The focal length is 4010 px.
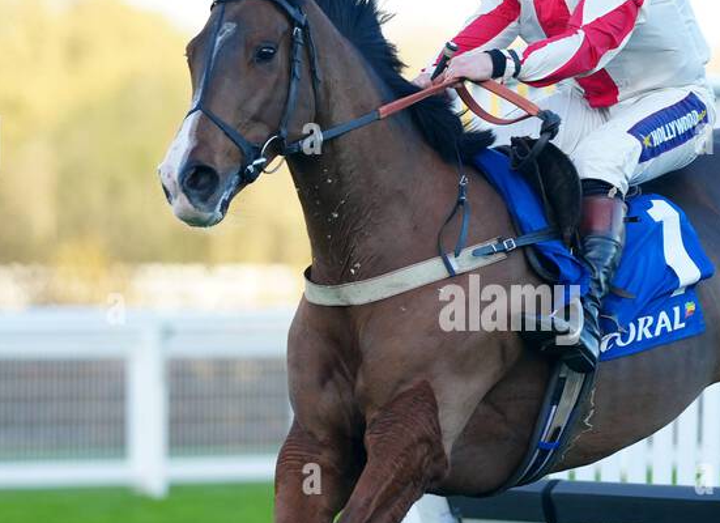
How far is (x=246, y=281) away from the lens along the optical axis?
47.7 meters

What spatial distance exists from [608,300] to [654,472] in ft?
9.55

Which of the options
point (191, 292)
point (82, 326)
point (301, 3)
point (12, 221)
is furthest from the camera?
point (12, 221)

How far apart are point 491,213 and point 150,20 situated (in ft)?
181

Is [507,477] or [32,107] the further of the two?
[32,107]

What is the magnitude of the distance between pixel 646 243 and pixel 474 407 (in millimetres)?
1013

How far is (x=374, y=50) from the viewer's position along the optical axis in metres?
9.69

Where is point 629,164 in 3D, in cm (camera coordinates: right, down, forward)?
(69, -25, 1029)

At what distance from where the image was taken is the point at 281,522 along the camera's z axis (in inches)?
364

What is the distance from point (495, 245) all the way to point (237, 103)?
3.95 ft

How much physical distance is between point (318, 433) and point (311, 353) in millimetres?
187

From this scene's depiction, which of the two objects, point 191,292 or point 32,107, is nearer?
point 191,292

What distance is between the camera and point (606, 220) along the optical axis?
9991mm

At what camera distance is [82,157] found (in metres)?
59.4

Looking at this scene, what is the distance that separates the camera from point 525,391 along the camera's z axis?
967 centimetres

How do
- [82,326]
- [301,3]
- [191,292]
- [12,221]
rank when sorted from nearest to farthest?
[301,3], [82,326], [191,292], [12,221]

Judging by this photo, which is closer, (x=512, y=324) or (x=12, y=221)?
(x=512, y=324)

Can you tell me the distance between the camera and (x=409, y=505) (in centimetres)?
898

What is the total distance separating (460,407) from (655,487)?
6.93ft

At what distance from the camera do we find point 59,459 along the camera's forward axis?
31.4 meters

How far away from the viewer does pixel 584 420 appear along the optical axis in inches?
392

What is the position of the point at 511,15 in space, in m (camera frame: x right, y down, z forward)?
(0.40, -0.65, 10.67)

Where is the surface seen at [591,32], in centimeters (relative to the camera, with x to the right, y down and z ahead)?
(56, -56, 979)
